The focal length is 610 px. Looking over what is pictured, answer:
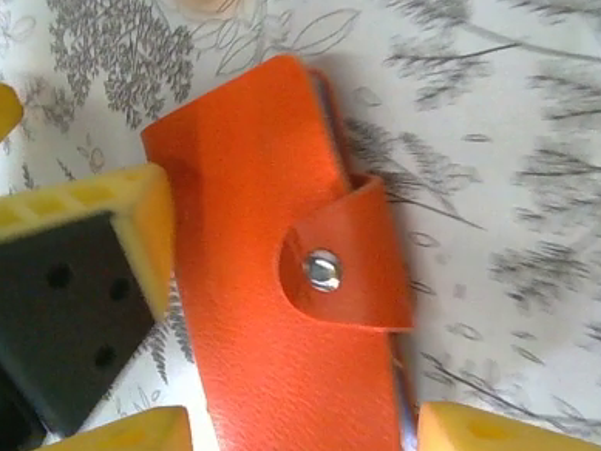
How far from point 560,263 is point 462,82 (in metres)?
0.04

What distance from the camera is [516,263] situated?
13.1 cm

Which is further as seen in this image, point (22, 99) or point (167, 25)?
point (22, 99)

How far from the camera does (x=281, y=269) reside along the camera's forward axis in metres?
0.14

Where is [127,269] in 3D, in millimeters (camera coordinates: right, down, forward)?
(-40, 10, 141)

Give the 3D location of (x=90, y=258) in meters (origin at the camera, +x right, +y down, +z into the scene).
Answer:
(-0.046, 0.007, 0.132)

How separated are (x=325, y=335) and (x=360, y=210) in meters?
0.03

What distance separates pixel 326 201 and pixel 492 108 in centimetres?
4.1

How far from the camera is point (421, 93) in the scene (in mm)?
138

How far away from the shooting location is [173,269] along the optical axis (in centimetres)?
18.0

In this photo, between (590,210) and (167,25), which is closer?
(590,210)

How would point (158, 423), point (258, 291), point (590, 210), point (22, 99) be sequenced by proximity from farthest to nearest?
point (22, 99) → point (258, 291) → point (590, 210) → point (158, 423)

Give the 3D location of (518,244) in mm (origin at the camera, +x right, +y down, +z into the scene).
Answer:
(47, 4, 130)

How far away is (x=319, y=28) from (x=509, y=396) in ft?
0.33

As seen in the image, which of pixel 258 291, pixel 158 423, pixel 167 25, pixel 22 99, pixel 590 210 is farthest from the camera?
pixel 22 99

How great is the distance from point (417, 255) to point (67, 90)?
0.15 metres

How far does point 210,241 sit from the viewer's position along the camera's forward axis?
0.529 feet

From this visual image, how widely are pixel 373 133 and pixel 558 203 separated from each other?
0.05 m

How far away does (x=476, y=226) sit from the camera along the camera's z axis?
135 millimetres

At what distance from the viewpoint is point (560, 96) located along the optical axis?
0.12m

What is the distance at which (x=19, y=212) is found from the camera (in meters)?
0.13

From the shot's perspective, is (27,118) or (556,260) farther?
(27,118)

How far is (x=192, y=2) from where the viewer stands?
0.583 ft
